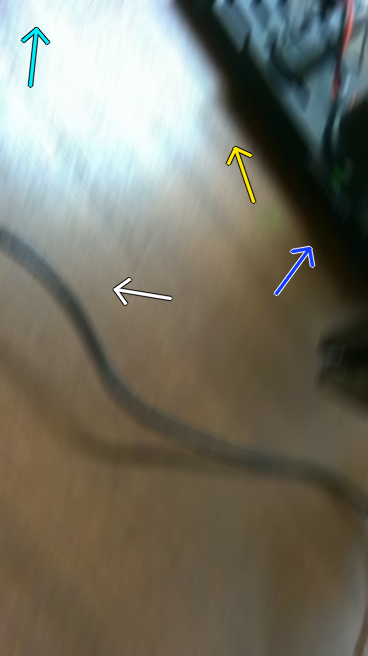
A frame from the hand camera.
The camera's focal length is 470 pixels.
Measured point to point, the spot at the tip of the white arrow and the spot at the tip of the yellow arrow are 12.6cm apart.
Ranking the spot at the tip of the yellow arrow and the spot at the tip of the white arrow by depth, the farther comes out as the spot at the tip of the yellow arrow.
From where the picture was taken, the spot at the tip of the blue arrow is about 31.4cm away.
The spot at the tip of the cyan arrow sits 26.2cm from the camera.
